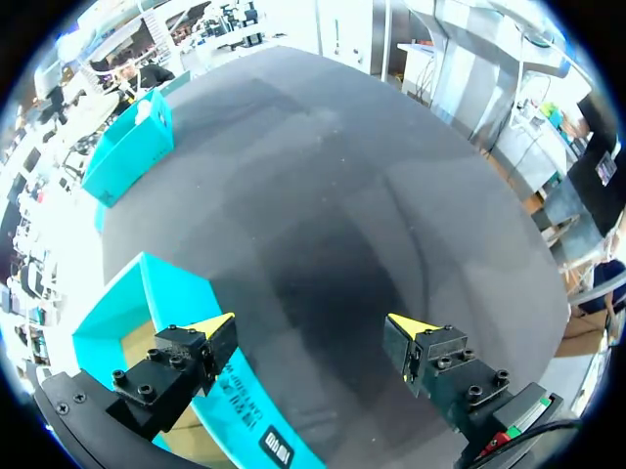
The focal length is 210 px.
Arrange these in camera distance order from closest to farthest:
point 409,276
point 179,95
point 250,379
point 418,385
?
point 418,385
point 250,379
point 409,276
point 179,95

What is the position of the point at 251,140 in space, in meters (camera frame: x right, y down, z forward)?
(-0.131, -0.220, 0.409)

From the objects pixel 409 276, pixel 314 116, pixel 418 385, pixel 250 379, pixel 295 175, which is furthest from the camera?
pixel 314 116

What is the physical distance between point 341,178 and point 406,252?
0.16 m

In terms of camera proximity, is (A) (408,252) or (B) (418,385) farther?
(A) (408,252)

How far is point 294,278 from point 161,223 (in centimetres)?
31.1

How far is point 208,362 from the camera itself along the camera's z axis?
7.0cm

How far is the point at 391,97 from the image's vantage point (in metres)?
0.44

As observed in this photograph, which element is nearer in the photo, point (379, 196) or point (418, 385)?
point (418, 385)

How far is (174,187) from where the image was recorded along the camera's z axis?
1.268 feet

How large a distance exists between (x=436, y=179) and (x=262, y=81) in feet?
2.02

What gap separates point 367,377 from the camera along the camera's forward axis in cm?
22.7

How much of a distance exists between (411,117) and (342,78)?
10.51 inches

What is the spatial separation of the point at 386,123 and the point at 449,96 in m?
0.47

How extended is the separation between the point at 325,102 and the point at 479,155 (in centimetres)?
41.3

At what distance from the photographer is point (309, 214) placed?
12.75 inches

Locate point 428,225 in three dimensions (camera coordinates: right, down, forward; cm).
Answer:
(19.1, -2.3, 29.8)

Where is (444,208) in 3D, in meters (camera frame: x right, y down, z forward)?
(0.234, -0.054, 0.306)

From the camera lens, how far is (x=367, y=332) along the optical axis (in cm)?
25.1

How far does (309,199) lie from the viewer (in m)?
0.33

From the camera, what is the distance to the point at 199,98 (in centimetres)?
56.4

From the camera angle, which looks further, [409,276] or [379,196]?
[379,196]

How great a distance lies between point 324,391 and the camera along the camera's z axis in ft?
0.74
